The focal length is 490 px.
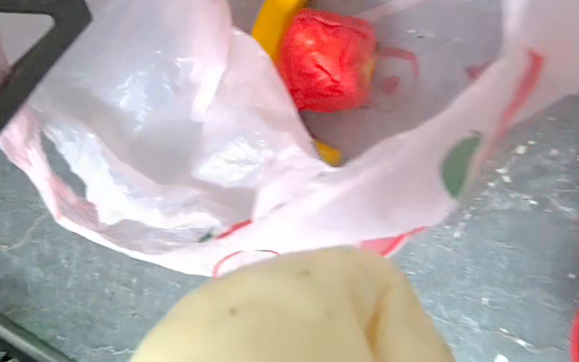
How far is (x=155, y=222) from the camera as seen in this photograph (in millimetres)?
281

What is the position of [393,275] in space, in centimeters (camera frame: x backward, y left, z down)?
(-8.6, -1.8, 1.5)

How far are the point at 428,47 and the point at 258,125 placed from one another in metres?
0.151

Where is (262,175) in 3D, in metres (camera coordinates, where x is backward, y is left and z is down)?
(-0.279, 0.016, -0.003)

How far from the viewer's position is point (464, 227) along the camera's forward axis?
0.337m

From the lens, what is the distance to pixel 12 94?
214 millimetres

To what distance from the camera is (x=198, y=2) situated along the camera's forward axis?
0.294 metres

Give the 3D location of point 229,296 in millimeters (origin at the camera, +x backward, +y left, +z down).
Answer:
(-75, 9, 16)

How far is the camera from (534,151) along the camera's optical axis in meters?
0.325

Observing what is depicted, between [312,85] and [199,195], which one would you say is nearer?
[199,195]

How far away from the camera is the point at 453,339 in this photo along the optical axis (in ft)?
1.101

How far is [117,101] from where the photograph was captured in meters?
0.296

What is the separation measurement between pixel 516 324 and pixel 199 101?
9.59 inches

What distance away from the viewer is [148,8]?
29.3 cm

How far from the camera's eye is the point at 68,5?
23.6 cm

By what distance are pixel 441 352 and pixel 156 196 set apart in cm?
22.7

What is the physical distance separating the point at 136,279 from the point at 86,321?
0.068 m

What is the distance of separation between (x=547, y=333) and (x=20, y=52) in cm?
33.9
